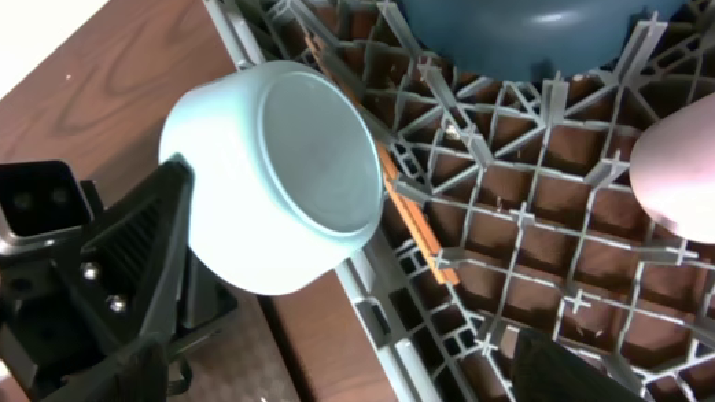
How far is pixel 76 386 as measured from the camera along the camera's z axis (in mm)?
70

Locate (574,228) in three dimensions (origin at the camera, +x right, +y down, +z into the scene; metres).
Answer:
(0.150, 0.019, 0.312)

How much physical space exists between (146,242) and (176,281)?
0.86 inches

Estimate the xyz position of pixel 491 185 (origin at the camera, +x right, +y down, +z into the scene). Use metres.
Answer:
(0.100, -0.011, 0.337)

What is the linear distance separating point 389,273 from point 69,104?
46.4 cm

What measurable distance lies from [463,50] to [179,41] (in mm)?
332

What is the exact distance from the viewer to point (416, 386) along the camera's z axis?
0.260m

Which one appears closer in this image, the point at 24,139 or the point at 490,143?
the point at 490,143

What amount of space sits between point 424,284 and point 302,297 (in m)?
0.114

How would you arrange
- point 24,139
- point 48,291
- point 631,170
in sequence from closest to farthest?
point 48,291 < point 631,170 < point 24,139

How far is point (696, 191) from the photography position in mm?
216

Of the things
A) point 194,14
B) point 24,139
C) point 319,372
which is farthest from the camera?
point 24,139

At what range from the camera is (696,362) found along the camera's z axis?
277 millimetres

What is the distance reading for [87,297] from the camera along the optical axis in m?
0.190

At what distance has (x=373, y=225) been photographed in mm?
221

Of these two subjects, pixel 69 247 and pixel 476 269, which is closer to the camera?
pixel 69 247

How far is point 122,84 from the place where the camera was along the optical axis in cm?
50.1

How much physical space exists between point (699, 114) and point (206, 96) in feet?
0.755

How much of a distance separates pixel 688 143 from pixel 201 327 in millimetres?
254

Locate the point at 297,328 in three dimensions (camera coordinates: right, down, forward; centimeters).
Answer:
(-5.4, 11.3, 39.2)

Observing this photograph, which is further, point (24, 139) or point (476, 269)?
point (24, 139)

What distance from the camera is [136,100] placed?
1.609 ft

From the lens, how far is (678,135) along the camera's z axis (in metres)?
0.224
